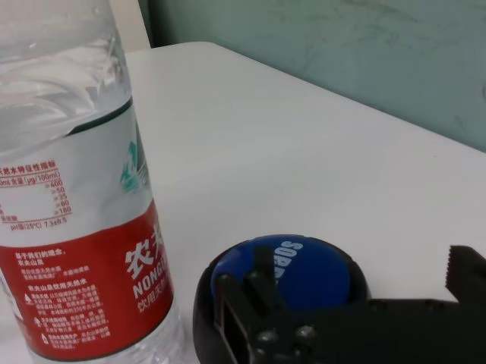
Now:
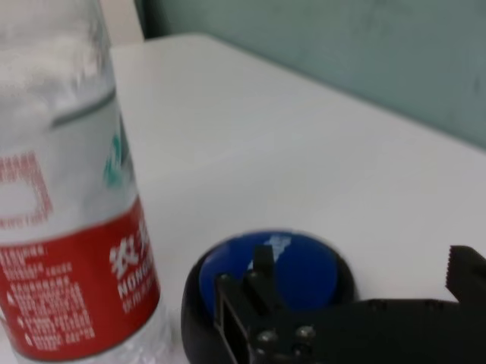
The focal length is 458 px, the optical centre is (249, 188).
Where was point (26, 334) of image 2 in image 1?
[42, 333]
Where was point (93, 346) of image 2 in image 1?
[109, 345]
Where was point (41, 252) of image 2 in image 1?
[59, 253]
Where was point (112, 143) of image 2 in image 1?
[128, 149]
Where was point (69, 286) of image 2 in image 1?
[86, 286]
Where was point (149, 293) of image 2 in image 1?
[163, 294]
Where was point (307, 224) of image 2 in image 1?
[317, 228]
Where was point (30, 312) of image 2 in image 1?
[47, 311]
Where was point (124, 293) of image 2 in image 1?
[140, 294]
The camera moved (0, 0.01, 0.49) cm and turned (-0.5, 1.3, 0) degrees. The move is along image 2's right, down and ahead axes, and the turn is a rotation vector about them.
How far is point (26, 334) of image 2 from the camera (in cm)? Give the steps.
In image 1: (42, 333)
Lens distortion: small
Without the rotation = (42, 333) rotated by (0.5, -1.3, 0) degrees = (30, 330)
Shift in x = 30 − 26 = 4 px, too small to triangulate
Estimated depth ≈ 16.8 cm
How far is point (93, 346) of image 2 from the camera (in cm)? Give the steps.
In image 1: (109, 345)
Lens distortion: small
Without the rotation = (109, 345) rotated by (0.5, -1.3, 0) degrees = (98, 342)
Shift in x = 98 − 93 = 5 px, too small to triangulate
Estimated depth ≈ 17.3 cm
